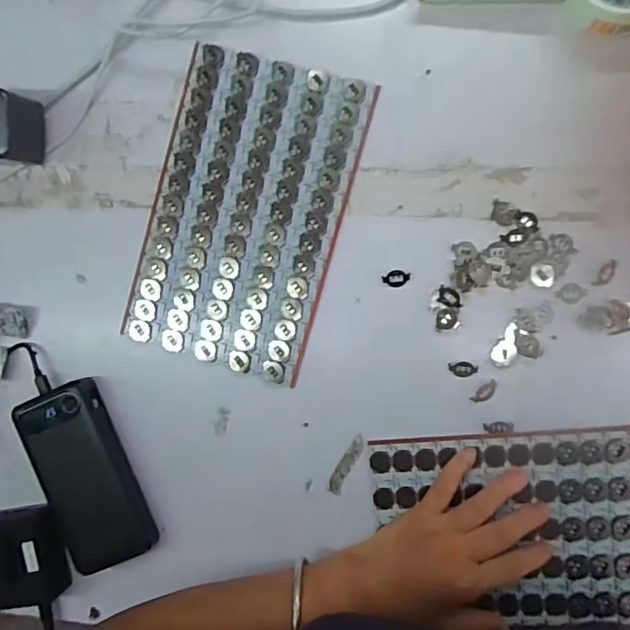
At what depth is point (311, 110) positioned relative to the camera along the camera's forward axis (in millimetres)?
456

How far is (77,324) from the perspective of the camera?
48.7 cm

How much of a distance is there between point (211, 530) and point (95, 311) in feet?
0.70

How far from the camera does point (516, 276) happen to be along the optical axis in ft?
1.45

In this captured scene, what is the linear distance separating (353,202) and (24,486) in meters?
0.38

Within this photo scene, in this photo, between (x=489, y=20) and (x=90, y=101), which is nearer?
(x=489, y=20)

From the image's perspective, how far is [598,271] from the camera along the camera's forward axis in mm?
434

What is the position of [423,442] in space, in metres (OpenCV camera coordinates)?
(0.088, 0.104, 0.456)

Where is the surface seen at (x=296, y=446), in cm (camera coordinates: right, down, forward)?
(-1.6, 11.0, 46.9)

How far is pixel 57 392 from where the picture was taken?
1.532 feet

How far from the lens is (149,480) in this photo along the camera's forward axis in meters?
0.48

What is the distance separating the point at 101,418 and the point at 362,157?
1.014ft

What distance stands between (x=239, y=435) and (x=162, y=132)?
0.27 meters

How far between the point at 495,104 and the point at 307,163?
0.499 feet

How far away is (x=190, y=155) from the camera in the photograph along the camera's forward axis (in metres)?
0.47

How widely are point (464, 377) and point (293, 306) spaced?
149 millimetres

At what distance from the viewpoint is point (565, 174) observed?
1.429 feet

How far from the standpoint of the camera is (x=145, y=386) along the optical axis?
476 mm

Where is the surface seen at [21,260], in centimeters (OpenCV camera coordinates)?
(-25.9, -4.8, 49.3)

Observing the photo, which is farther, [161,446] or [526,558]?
[161,446]
